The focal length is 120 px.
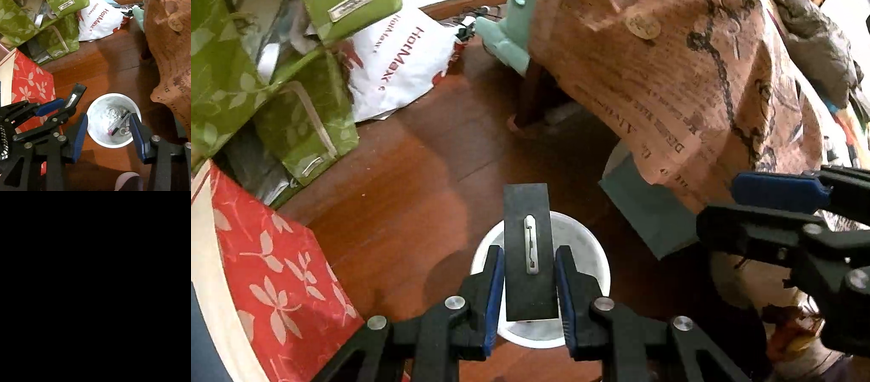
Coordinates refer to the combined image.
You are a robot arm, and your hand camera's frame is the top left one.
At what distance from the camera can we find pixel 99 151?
0.53m

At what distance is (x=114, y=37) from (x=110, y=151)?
0.66 meters

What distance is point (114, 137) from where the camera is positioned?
492mm

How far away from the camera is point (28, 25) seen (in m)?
0.34

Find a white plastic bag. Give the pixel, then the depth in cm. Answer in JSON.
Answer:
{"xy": [101, 19], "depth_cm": 54.7}

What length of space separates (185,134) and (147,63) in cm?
42.1

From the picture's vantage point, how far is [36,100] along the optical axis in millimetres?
460

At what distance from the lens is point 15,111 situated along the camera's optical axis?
0.15 m

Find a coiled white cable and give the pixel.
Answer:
(113, 112)

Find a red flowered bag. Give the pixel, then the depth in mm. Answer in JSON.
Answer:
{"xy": [32, 80], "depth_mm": 464}

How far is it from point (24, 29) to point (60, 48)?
0.976 feet

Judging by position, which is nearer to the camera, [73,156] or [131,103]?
[73,156]

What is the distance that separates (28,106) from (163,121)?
0.55 m

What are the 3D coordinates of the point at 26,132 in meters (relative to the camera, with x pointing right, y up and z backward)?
(-0.081, -0.044, -0.112)

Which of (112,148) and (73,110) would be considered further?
(112,148)

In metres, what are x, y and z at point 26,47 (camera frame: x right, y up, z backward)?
(-0.443, 0.289, -0.588)

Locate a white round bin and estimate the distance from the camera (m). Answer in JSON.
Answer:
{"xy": [110, 144], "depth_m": 0.366}

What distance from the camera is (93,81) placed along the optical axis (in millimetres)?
618

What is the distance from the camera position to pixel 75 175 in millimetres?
528

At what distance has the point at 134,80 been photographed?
56.2cm
